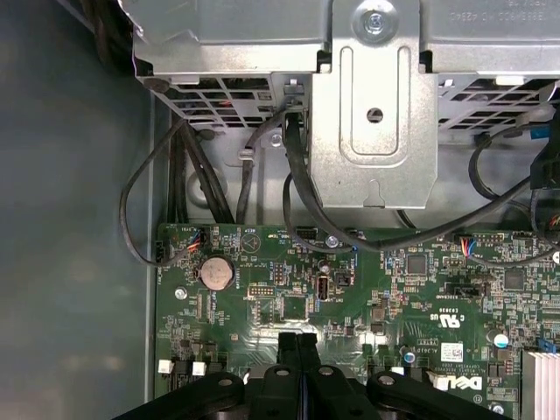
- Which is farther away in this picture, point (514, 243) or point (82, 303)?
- It's point (514, 243).
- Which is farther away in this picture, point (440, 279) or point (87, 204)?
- It's point (440, 279).
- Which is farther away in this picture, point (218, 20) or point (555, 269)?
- It's point (555, 269).
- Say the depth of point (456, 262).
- Point (456, 262) sits about 8.3 inches away.
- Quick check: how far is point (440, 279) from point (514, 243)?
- 1.9 inches or so.
